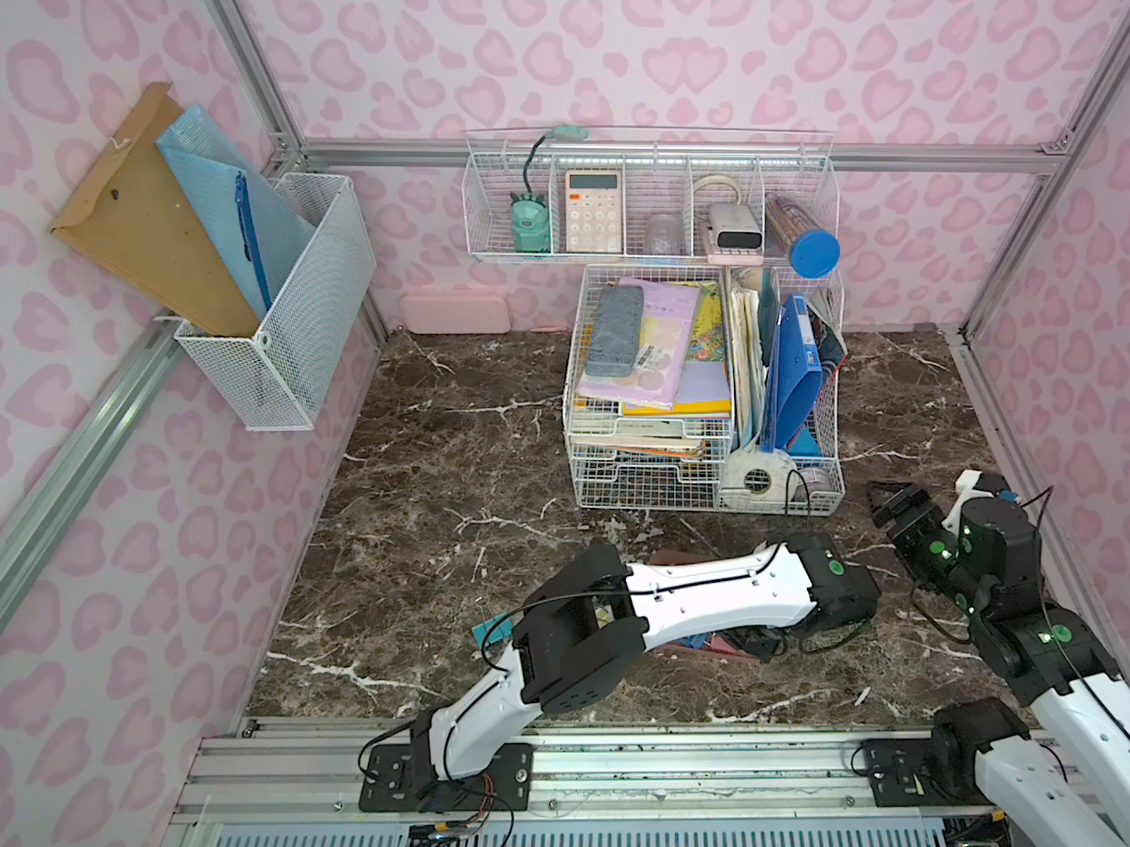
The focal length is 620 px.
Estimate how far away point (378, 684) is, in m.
0.82
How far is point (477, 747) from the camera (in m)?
0.60
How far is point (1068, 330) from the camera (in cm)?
100.6
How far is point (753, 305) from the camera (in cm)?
85.0
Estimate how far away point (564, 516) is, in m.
0.98
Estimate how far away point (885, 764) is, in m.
0.75
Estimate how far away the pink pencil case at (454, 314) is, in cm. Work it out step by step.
Real size ≈ 21.6 cm
Opposite edges: (398, 314), (509, 314)
Apparent size = 509 − 398 = 111 px
Distance = focal length × real size / apparent size = 620 × 21.6 / 111 = 120.6 cm
